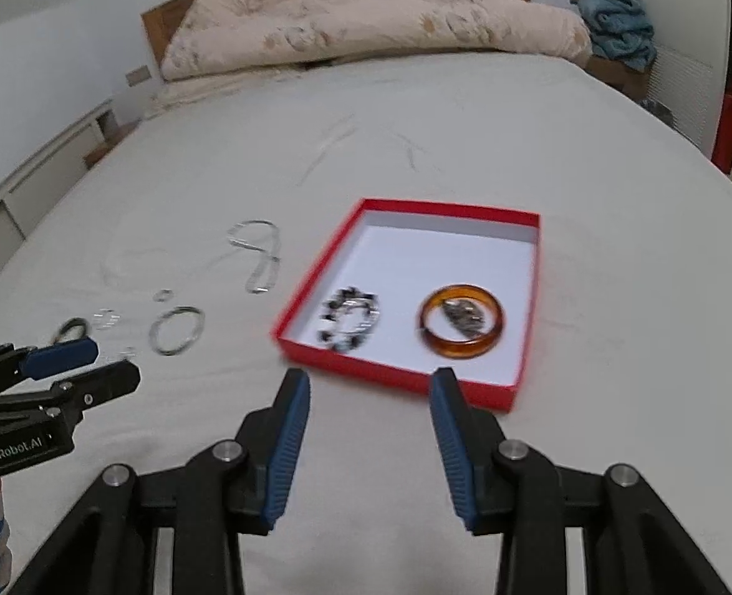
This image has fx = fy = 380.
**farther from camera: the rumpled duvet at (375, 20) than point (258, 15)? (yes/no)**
No

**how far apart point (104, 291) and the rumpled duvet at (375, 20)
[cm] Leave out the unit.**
110.2

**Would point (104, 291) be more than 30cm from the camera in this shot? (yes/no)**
Yes

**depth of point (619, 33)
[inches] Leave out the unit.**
37.4

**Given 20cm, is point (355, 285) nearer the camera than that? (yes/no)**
No

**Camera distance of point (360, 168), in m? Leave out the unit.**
0.553

